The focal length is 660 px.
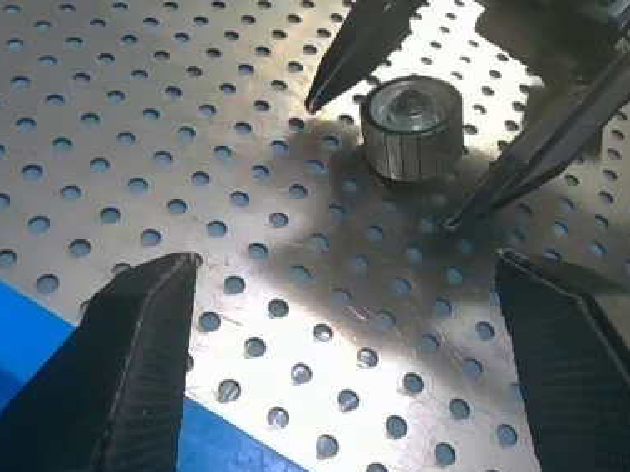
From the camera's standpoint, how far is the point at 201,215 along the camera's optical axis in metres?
0.22

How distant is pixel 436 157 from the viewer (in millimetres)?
233

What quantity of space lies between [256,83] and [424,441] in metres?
0.15

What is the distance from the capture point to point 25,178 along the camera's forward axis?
20.7 cm

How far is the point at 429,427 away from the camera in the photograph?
18.7 cm

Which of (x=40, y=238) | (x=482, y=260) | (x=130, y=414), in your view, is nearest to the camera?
(x=130, y=414)

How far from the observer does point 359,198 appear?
0.772 feet

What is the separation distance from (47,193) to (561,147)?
0.17m

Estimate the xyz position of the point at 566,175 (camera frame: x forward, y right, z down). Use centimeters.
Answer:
(27.2, 10.3, -2.5)

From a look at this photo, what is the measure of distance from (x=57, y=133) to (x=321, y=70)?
0.322ft

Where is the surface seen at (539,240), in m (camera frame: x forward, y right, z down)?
(0.243, 0.082, 0.001)

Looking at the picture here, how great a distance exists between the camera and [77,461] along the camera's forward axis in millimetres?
60

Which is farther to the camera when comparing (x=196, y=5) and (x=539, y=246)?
(x=196, y=5)

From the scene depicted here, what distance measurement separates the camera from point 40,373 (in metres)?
0.07

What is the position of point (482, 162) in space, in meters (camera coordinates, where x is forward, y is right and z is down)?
(0.264, 0.067, -0.030)

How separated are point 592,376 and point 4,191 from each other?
0.18 meters

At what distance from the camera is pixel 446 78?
0.30 m

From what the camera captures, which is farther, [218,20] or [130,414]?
[218,20]

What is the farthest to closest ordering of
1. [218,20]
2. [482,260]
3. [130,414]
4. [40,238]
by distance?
[218,20] > [482,260] > [40,238] > [130,414]

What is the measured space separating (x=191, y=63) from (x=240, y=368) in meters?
0.13

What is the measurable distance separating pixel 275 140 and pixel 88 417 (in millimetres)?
189

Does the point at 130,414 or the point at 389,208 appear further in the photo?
the point at 389,208

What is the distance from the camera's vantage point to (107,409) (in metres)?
0.07
